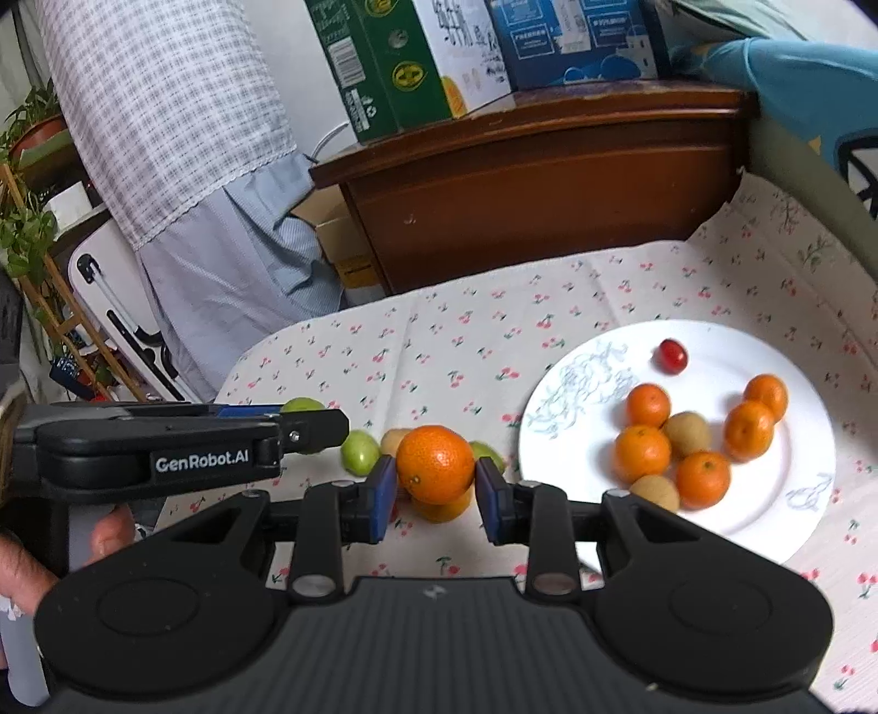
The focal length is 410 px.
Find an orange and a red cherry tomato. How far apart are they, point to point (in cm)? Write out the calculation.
Orange: at (434, 459), depth ≈ 13.6 cm
Red cherry tomato: at (672, 353), depth ≈ 24.3 cm
Offset in the image plane ≈ 16.7 cm
Depth offset = 24.3 - 13.6 = 10.7 cm
Distance = sqrt(offset in the image plane^2 + depth offset^2) = sqrt(16.7^2 + 10.7^2) = 19.8 cm
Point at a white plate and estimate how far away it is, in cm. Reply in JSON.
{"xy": [757, 514], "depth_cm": 15.5}
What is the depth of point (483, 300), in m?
0.39
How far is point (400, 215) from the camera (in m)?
0.44
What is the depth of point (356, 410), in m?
0.33
